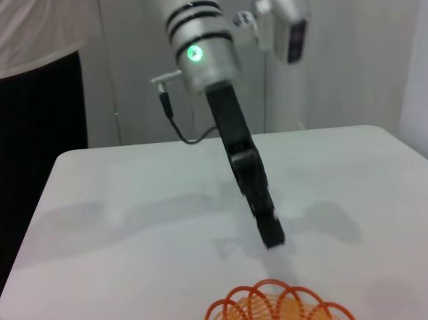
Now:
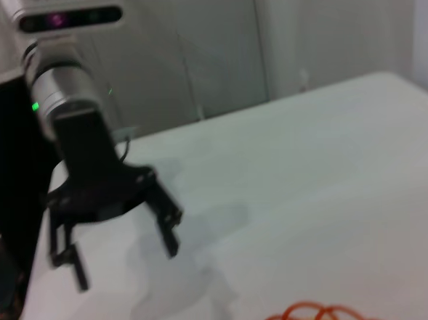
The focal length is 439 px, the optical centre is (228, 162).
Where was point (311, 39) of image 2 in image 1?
[313, 92]
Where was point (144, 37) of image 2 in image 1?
[158, 66]
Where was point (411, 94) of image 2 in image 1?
[396, 145]
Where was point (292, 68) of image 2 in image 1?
[292, 117]
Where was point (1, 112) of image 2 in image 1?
[11, 106]
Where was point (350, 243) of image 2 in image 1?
[320, 256]
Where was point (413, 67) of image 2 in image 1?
[401, 123]
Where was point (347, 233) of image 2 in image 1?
[319, 247]
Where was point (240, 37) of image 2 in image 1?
[248, 82]
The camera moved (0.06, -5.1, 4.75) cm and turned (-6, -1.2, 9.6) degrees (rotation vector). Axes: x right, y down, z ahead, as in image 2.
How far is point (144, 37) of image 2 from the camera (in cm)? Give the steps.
Match in image 1: (158, 66)
Lens distortion: small
Without the rotation = (158, 66) rotated by (6, 1.2, -9.6) degrees = (146, 30)
Shift in y = 30 − 37 = -7 px, too small to triangulate
Depth ≈ 210.8 cm
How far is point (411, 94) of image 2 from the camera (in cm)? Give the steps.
Match in image 1: (396, 145)
Lens distortion: small
Without the rotation = (396, 145) rotated by (6, 1.2, -9.6) degrees = (400, 69)
Shift in y = 69 − 94 = -25 px
Pixels from centre = 69 − 162 = -93 px
Depth = (focal length × move down − pixels from centre × move ahead) ÷ shift = (439 × (-5.1) − (-93) × 4.75) ÷ (-25) = (-2238.9 − (-441.75)) ÷ (-25) = -1797.15 ÷ (-25) = 71.9 cm
